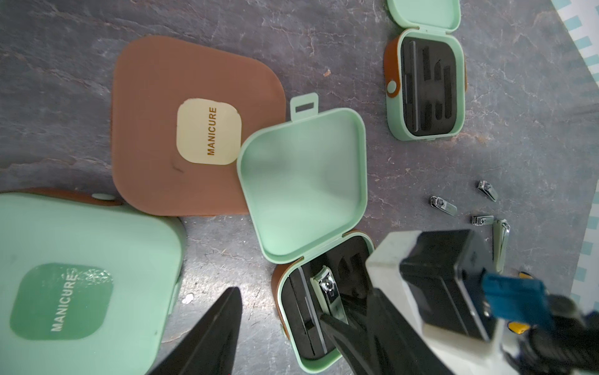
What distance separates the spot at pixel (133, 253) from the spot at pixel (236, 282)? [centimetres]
8 centimetres
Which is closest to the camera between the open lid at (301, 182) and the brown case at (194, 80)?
The brown case.
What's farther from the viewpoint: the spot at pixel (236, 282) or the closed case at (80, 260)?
The spot at pixel (236, 282) sits farther back.
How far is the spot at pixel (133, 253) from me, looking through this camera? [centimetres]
Estimated at 13 centimetres.
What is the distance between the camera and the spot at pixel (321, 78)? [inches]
That's 8 inches.
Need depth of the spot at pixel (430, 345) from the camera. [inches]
The depth is 4 inches.
